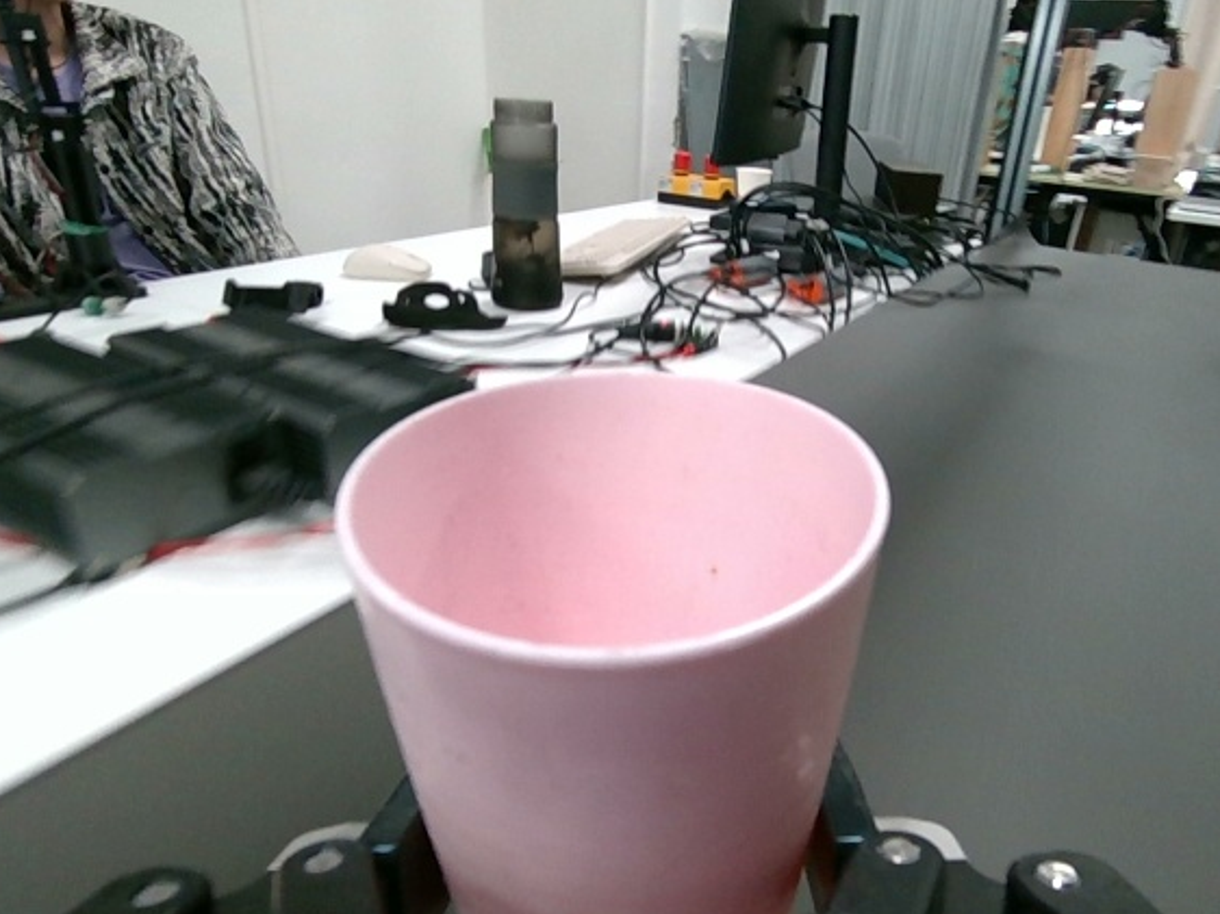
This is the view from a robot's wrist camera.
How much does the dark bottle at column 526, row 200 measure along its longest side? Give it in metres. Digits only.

0.211

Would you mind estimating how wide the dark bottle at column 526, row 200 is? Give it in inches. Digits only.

2.6

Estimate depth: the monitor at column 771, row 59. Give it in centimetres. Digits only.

105.4

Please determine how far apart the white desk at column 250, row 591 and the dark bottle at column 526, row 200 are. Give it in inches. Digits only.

23.1

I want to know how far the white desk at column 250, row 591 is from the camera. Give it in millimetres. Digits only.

417

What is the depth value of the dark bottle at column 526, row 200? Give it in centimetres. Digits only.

88.2

